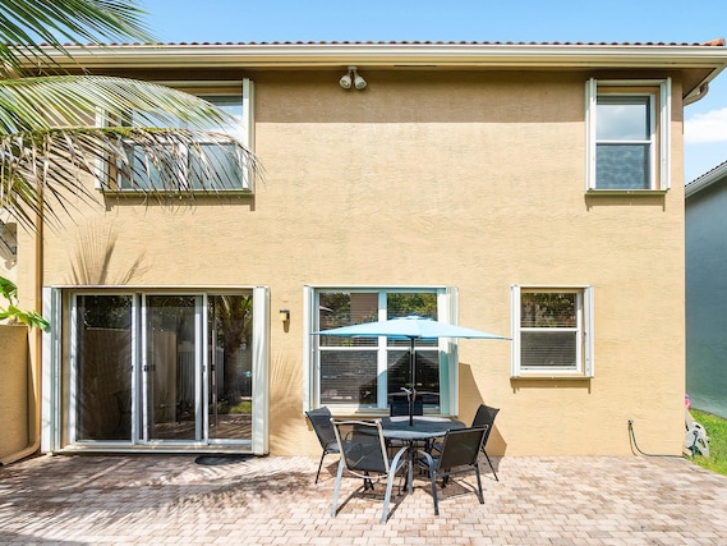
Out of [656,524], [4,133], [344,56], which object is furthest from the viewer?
[344,56]

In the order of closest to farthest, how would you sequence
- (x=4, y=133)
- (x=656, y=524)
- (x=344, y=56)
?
(x=4, y=133)
(x=656, y=524)
(x=344, y=56)

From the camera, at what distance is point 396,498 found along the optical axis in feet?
20.6

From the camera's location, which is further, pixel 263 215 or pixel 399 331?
pixel 263 215

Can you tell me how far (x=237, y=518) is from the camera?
5.69 metres

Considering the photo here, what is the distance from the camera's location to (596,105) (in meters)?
8.62

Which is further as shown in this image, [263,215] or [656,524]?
[263,215]

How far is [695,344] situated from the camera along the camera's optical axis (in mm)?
14089

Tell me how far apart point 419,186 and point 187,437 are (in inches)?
223

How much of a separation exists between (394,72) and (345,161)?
1.70m

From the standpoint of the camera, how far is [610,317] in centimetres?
841

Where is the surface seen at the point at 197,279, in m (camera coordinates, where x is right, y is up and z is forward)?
(-2.72, -0.10, 8.47)

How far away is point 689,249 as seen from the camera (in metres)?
14.5

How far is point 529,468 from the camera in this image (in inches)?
300

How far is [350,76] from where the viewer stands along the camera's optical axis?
8.53 m

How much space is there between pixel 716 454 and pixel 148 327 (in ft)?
31.9

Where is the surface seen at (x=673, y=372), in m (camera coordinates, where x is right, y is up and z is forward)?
(5.00, -1.60, 8.35)

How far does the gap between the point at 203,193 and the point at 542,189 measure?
5.59m

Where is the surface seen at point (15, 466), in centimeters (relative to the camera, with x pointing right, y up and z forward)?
(-521, -289, 775)

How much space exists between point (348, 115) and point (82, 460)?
6949mm

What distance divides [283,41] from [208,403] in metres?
5.94

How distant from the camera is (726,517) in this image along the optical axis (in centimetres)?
575

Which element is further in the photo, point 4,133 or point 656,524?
point 656,524
